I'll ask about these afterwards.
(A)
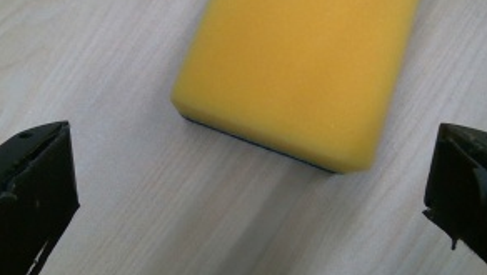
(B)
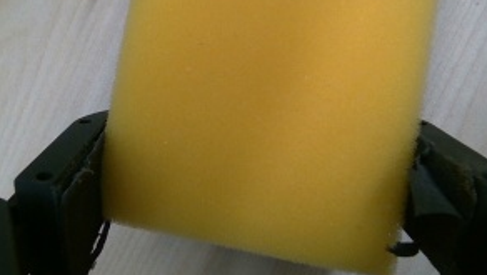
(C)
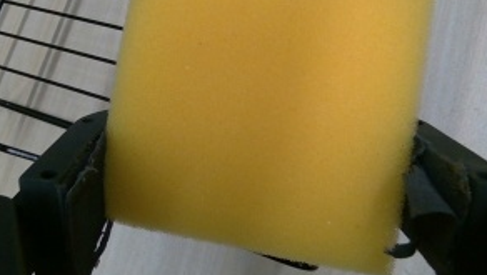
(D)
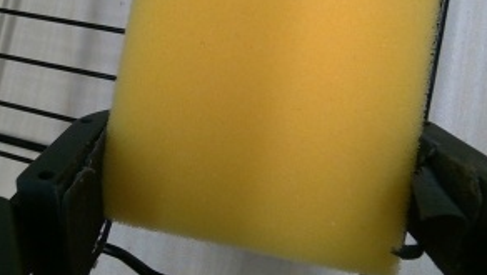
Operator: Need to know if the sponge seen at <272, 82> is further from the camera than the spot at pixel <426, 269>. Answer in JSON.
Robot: {"result": false}
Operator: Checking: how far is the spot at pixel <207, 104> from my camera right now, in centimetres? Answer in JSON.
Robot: {"result_cm": 7.8}
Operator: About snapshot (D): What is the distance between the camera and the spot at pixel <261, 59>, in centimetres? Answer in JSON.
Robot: {"result_cm": 7.7}
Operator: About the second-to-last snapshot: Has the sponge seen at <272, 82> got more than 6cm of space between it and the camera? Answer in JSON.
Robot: {"result": true}
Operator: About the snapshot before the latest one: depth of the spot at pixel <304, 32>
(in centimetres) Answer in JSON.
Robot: {"result_cm": 7.7}
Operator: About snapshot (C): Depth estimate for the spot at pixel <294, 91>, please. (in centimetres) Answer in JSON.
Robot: {"result_cm": 7.7}
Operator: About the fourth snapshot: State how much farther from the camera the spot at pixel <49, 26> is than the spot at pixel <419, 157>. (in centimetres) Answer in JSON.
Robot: {"result_cm": 8.6}
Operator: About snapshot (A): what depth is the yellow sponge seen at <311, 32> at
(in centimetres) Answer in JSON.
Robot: {"result_cm": 12.4}
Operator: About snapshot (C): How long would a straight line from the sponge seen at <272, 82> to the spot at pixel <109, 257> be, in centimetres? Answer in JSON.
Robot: {"result_cm": 15.7}
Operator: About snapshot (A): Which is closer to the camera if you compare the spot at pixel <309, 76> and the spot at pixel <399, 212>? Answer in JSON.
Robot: {"result": "spot at pixel <309, 76>"}
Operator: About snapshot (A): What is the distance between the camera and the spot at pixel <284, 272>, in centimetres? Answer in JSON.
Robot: {"result_cm": 14.5}
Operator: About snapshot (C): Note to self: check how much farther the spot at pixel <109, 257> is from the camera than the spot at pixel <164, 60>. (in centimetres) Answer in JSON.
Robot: {"result_cm": 11.2}
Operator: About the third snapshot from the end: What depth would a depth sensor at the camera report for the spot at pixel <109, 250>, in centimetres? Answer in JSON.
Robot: {"result_cm": 13.4}
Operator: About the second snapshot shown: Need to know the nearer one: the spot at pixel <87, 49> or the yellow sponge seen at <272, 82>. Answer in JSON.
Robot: {"result": "yellow sponge seen at <272, 82>"}
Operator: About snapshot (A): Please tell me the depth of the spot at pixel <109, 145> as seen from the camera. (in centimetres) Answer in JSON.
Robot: {"result_cm": 15.0}
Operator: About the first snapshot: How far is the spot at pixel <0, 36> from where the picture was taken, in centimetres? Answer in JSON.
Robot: {"result_cm": 15.5}
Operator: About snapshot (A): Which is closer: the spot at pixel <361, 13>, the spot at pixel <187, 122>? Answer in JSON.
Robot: {"result": "spot at pixel <361, 13>"}
